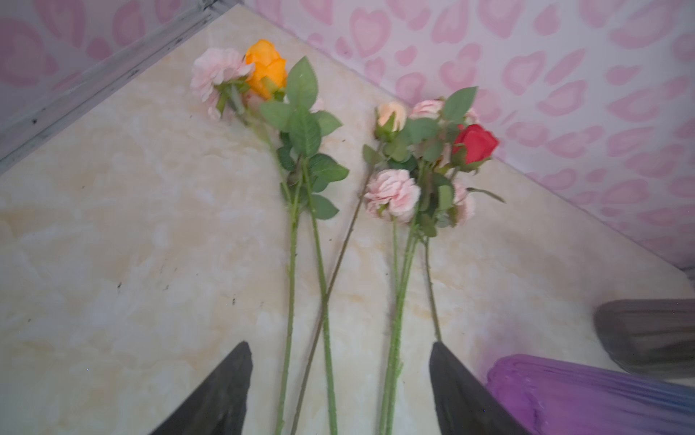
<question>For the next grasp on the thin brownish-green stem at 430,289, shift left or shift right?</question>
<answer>right</answer>
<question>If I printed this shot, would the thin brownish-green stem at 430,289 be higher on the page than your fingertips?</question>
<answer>yes</answer>
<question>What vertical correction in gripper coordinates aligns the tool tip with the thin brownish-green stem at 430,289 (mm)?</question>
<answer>down by 128 mm</answer>
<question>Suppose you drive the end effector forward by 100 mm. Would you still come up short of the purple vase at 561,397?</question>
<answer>no</answer>
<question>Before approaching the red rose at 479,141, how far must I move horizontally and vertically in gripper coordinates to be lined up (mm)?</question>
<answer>right by 193 mm; up by 27 mm</answer>
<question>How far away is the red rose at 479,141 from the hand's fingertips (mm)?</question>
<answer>approximately 334 mm</answer>
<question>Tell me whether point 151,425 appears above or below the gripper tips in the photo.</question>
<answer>below</answer>
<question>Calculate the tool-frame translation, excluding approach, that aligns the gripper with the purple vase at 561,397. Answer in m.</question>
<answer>right by 0.203 m; down by 0.146 m</answer>
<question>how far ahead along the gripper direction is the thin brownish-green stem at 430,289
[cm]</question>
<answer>approximately 17.7 cm</answer>
